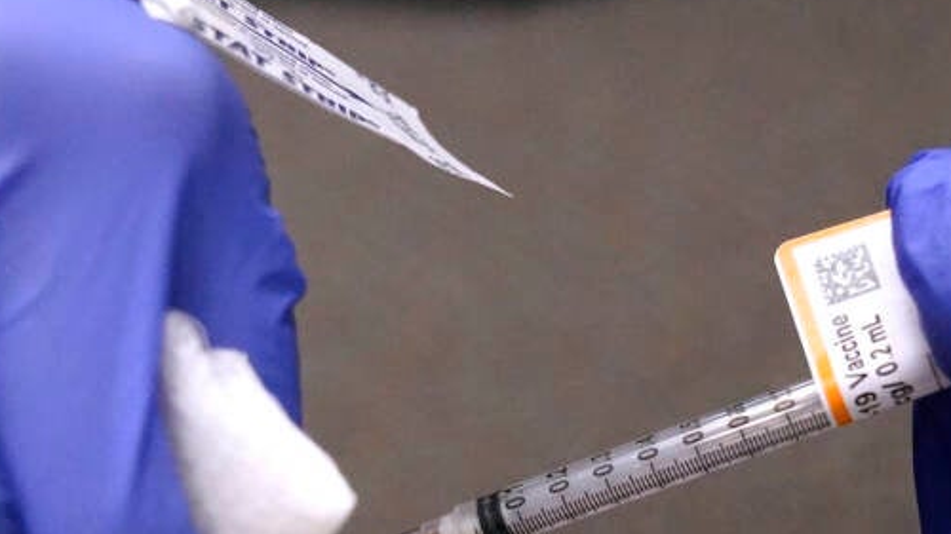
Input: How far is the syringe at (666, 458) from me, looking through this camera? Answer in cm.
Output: Looks like 24.3 cm.
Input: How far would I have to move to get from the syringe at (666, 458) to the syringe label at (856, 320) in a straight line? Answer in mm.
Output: They're about 39 mm apart.
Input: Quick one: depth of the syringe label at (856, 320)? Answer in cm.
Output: Roughly 21.5 cm.
